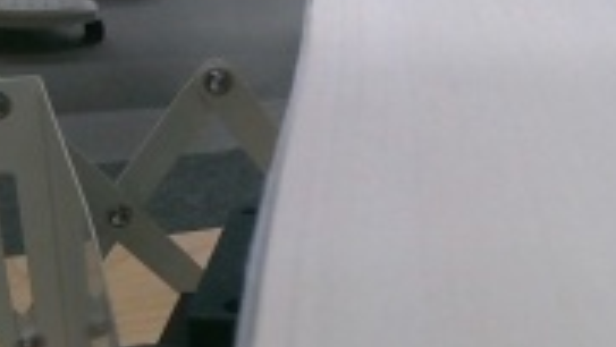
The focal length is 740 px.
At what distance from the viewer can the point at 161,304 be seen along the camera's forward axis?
1.174 feet

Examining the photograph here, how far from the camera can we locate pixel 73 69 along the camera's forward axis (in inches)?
71.00

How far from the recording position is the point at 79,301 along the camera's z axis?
0.26m

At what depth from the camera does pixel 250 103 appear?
24.4 centimetres

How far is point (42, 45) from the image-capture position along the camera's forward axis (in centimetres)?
189.2

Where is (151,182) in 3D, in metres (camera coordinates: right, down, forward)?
(-0.053, 0.003, 0.255)

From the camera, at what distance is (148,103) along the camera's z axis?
1.72 metres

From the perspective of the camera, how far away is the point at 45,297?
256 mm

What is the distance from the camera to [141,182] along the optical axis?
0.832ft

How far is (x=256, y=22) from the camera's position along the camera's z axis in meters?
2.15
